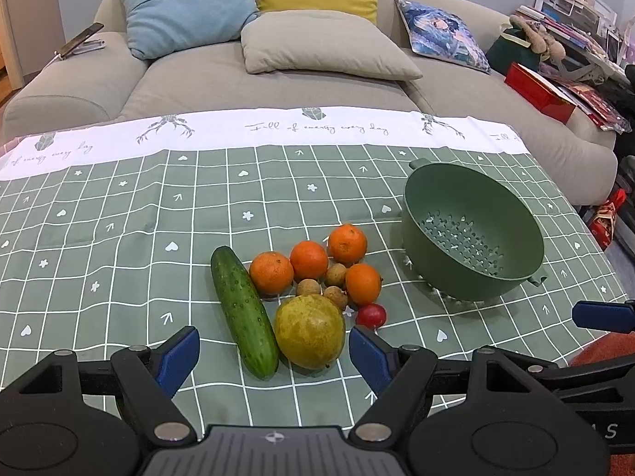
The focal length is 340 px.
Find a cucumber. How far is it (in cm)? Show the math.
Position in the image: (244, 311)
Edge pixels: (225, 320), (264, 305)
Apparent span = √((264 - 225)² + (320 - 305)²) = 42 px
Real span ≈ 3.9 cm
Depth = focal length × real span / apparent span = 340 × 3.9 / 42 = 31.6 cm
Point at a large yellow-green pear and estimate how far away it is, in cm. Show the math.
Position in the image: (309, 331)
Edge pixels: (299, 295), (323, 368)
Apparent span = √((323 - 299)² + (368 - 295)²) = 77 px
Real span ≈ 6.8 cm
Depth = focal length × real span / apparent span = 340 × 6.8 / 77 = 30.0 cm
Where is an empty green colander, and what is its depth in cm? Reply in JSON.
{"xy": [472, 231], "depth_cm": 43.3}
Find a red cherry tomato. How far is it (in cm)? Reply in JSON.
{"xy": [371, 315], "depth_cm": 32.9}
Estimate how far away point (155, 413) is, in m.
0.065
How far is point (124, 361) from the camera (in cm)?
8.8
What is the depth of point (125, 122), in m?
0.620
